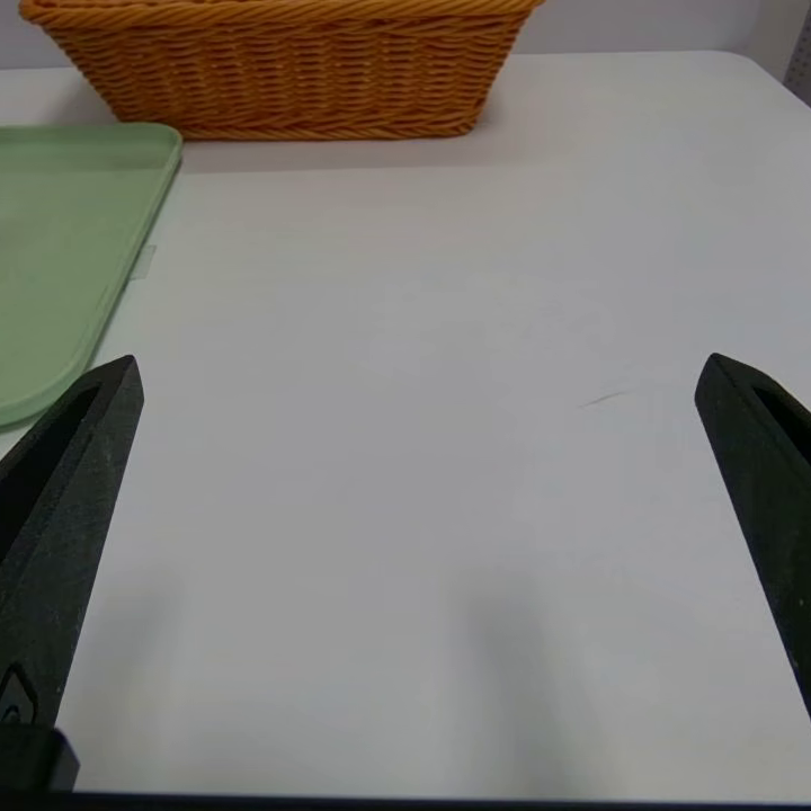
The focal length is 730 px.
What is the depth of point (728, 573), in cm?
21.4
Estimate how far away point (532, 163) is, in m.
0.425
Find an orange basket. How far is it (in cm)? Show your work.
Location: (225, 69)
Edge pixels: (80, 69), (498, 69)
Span in the image = 498 - 80 = 418 px
Physical span ≈ 24.1 cm
Depth = focal length * physical span / span in the image = 730 * 24.1 / 418 = 42.1 cm
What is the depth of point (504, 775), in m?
0.174
